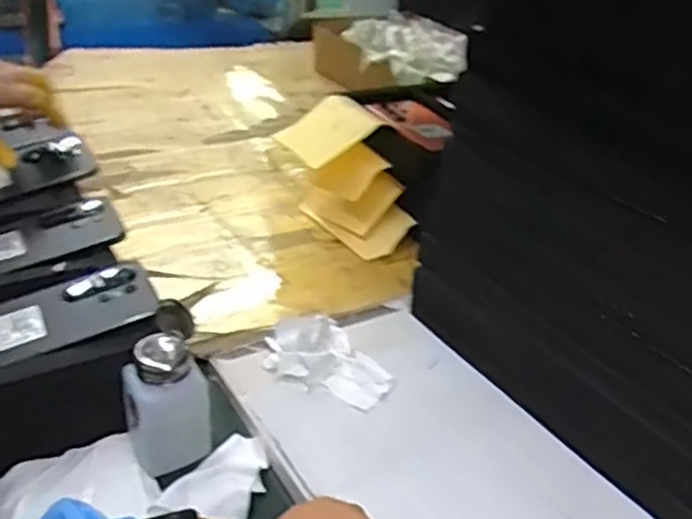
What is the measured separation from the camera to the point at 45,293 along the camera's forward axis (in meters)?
0.583

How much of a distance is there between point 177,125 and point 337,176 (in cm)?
36.7

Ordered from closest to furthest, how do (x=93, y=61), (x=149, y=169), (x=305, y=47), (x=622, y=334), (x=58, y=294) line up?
1. (x=622, y=334)
2. (x=58, y=294)
3. (x=149, y=169)
4. (x=93, y=61)
5. (x=305, y=47)

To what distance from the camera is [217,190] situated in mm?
942

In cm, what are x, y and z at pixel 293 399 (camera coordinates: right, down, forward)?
(-4.4, 11.9, 61.0)

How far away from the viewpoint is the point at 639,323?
1.708ft

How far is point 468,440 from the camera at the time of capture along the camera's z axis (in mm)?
591

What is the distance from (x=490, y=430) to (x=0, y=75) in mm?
554

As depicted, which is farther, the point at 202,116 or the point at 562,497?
the point at 202,116

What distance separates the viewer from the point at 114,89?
1110mm

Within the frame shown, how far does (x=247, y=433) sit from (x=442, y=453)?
0.162 m

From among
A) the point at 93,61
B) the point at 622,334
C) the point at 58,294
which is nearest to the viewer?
the point at 622,334

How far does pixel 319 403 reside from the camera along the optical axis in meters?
0.610

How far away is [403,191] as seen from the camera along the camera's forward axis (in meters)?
0.860

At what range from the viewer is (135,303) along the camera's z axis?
0.569 metres

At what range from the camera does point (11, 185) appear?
717 millimetres

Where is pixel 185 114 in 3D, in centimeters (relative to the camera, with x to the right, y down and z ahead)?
(-25.3, -22.8, 114.1)

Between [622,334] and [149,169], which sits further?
[149,169]

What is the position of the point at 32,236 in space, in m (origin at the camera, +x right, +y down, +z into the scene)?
(-0.277, -0.020, 0.647)

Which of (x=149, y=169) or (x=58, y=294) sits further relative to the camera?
(x=149, y=169)

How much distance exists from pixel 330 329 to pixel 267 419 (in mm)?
120

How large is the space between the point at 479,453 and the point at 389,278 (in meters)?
0.277
